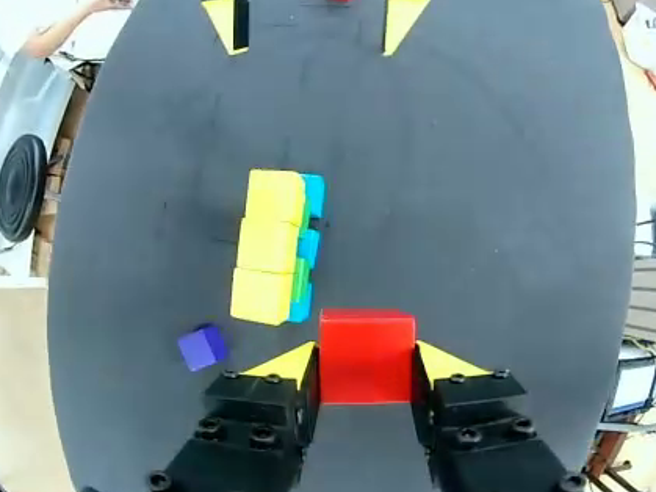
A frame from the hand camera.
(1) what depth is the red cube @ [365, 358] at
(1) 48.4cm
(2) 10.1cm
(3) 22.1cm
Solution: 2
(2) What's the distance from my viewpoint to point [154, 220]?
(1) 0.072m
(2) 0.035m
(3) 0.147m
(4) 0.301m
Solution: 4
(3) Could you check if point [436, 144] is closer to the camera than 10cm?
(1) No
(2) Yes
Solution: 1
